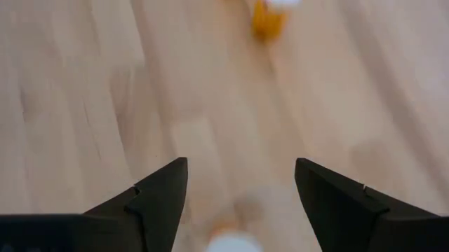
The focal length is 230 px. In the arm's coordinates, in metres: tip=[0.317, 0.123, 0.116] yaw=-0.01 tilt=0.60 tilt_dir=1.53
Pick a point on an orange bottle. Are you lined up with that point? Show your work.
Orange bottle: pixel (269, 17)
Spot straight below the gripper: (230, 175)
Gap right in the picture ≈ 0.039 m
Gap up in the picture ≈ 0.163 m
Picture right, in the arm's axes = (cos(yaw), sin(yaw)) = (cos(-0.01), sin(-0.01)) = (1.000, -0.010)
Picture up, in the arm's axes = (-sin(yaw), cos(yaw)) = (0.010, 1.000)
Move = gap right × picture right + gap up × picture up = 0.039 × (1.000, -0.010) + 0.163 × (0.010, 1.000) = (0.041, 0.163) m
Goal = tip + move = (0.317, 0.123) + (0.041, 0.163) = (0.358, 0.286) m
Distance to move = √(0.041² + 0.163²) = 0.168 m
Lined up (within 0.02 m)? 0.168 ≥ 0.02, so no
